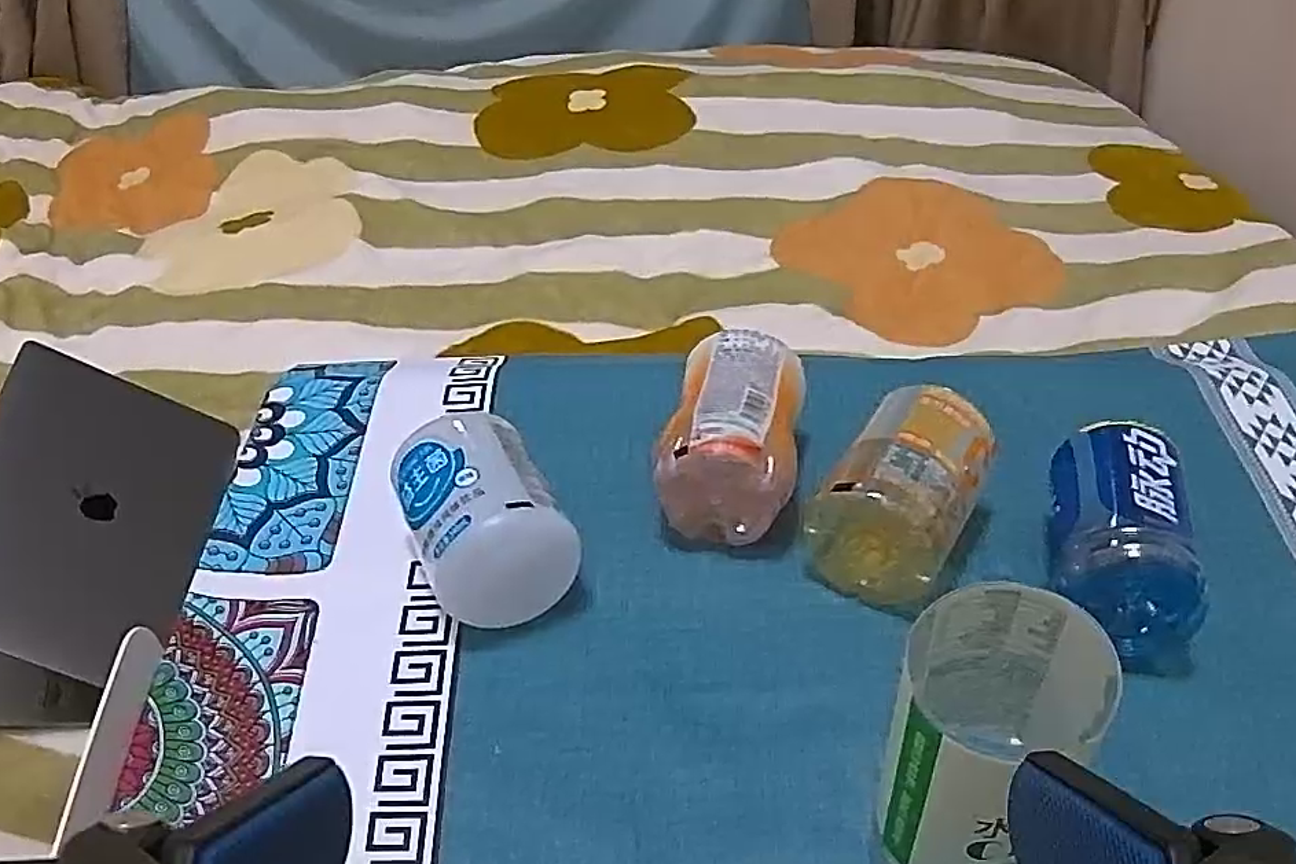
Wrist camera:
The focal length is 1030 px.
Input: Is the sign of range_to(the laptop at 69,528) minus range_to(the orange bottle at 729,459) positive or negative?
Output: positive
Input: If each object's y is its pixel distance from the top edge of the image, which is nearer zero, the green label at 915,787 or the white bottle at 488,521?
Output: the white bottle
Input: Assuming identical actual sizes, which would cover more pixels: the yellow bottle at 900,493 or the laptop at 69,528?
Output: the yellow bottle
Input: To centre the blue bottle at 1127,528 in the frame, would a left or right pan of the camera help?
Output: right
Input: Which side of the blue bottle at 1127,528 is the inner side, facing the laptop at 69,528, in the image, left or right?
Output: left
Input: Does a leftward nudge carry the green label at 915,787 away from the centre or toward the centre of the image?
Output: toward the centre
